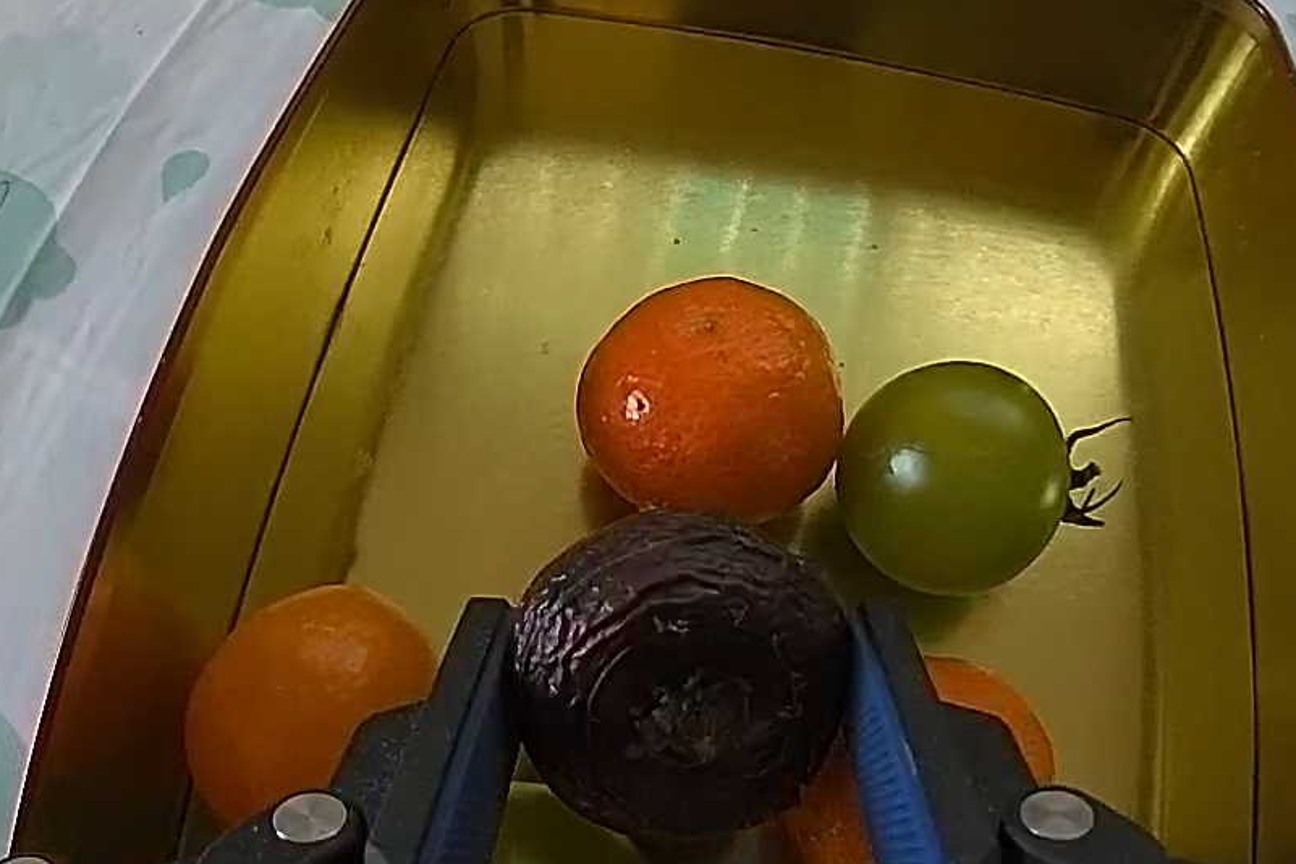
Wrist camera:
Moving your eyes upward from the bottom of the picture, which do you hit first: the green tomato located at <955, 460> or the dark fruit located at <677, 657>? the dark fruit
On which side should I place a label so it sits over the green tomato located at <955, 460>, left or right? right
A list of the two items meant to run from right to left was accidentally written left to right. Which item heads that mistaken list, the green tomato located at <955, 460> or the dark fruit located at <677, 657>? the dark fruit
